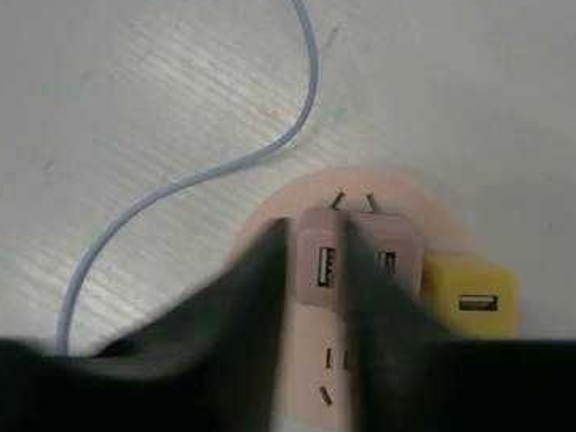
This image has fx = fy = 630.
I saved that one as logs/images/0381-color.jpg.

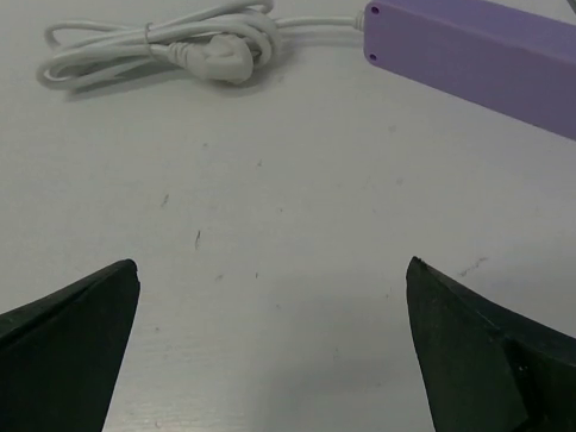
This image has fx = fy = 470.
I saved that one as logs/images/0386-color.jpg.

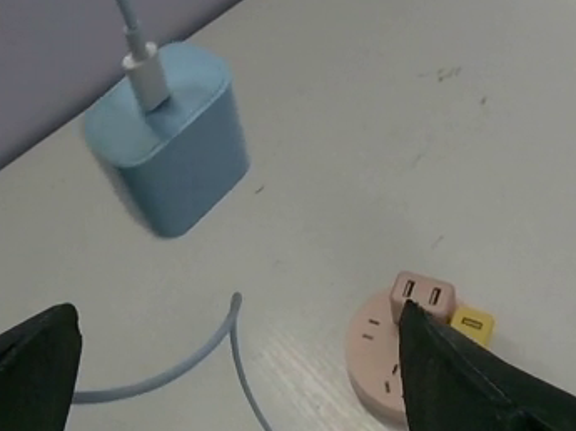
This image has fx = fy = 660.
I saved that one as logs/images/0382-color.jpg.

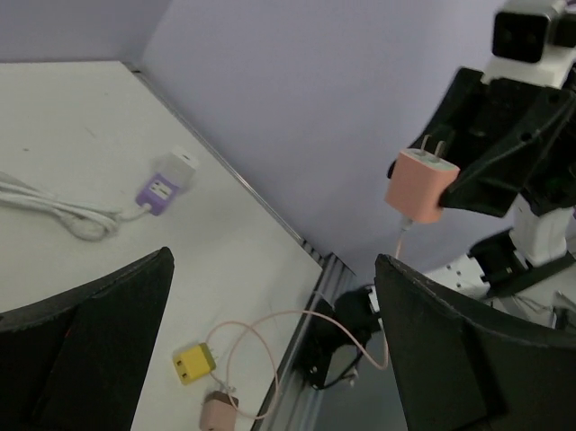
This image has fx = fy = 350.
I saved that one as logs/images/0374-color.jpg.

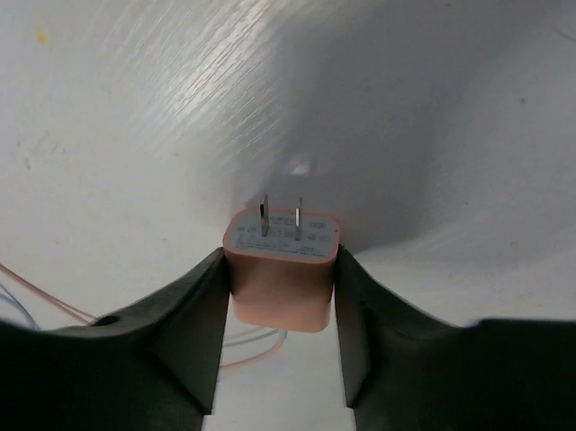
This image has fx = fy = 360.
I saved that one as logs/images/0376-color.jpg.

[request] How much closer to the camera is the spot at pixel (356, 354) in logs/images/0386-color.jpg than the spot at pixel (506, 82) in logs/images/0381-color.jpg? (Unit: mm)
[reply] 37 mm
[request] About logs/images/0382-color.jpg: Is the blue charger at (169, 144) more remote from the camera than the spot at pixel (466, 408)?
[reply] yes
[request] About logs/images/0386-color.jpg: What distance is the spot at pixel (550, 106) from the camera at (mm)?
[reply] around 266 mm
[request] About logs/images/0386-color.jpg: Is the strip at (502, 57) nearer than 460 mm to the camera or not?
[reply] yes
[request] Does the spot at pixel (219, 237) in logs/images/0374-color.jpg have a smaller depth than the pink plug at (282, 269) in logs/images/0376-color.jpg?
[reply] no
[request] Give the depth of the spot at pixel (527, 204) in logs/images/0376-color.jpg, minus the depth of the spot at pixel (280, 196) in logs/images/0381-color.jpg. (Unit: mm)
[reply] -150 mm
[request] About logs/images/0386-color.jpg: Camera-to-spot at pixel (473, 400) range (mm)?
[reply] around 96 mm
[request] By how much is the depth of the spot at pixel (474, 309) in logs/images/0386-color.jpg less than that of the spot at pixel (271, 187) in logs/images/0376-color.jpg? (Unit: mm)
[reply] 35 mm
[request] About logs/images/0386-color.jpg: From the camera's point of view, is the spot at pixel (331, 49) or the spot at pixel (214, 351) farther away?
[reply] the spot at pixel (331, 49)
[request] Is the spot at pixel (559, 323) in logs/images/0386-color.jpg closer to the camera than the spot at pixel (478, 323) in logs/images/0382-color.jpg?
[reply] yes
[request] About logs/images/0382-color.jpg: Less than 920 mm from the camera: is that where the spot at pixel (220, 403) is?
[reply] yes
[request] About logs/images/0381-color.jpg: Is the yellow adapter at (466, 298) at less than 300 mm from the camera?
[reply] yes
